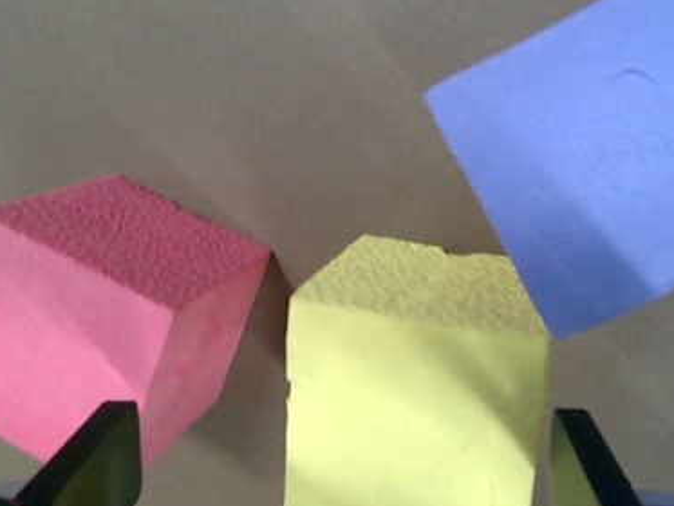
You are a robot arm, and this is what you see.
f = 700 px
- Swinging the camera to the right, is the purple-ish block at (627, 145) lost from view earlier or later than the middle of the current shot?
- Later.
- If the image were rotated 180 degrees in its own plane, which side of the pink block at (102, 293) would the yellow block at (418, 344) be on, left or right?
- Left.
- Which side of the pink block at (102, 293), left or right from the camera's view, is nearer to the yellow block at (418, 344) for a hand to reach in?
- Right.
- Relative to the purple-ish block at (627, 145), is a leftward gripper move in the camera view a move away from or toward it?
- Away from.
